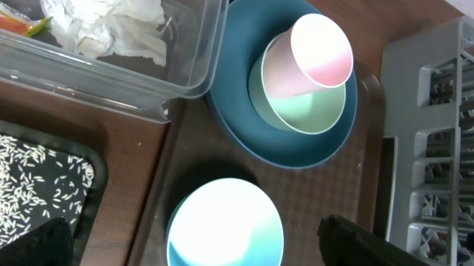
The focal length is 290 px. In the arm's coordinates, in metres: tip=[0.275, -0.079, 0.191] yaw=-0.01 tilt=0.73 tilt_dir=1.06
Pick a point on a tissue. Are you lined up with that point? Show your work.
Tissue: pixel (107, 18)
Going straight down, the gripper lands at: (110, 195)
Offset right in the image ≈ -0.016 m
Offset up in the image ≈ 0.166 m
Image right, in the arm's axes = (cos(yaw), sin(yaw)) = (cos(-0.01), sin(-0.01)) = (1.000, -0.010)
Image up, in the arm's axes = (-sin(yaw), cos(yaw)) = (0.010, 1.000)
Move = offset right · image right + offset up · image up = -0.016 · (1.000, -0.010) + 0.166 · (0.010, 1.000) = (-0.014, 0.166) m
New position = tip + move = (0.275, -0.079) + (-0.014, 0.166) = (0.261, 0.087) m
Distance to move = √((-0.014)² + 0.166²) = 0.167 m
Lined up (within 0.02 m)? 0.167 ≥ 0.02, so no
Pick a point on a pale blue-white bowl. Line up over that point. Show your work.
Pale blue-white bowl: pixel (225, 237)
Going straight down, the gripper lands at: (110, 195)
Offset right in the image ≈ 0.120 m
Offset up in the image ≈ -0.045 m
Image right, in the arm's axes = (cos(yaw), sin(yaw)) = (cos(-0.01), sin(-0.01)) = (1.000, -0.010)
Image up, in the arm's axes = (-sin(yaw), cos(yaw)) = (0.010, 1.000)
Move = offset right · image right + offset up · image up = 0.120 · (1.000, -0.010) + (-0.045) · (0.010, 1.000) = (0.120, -0.046) m
New position = tip + move = (0.275, -0.079) + (0.120, -0.046) = (0.395, -0.125) m
Distance to move = √(0.120² + (-0.046)²) = 0.129 m
Lined up before the move (within 0.02 m)? 0.129 ≥ 0.02, so no
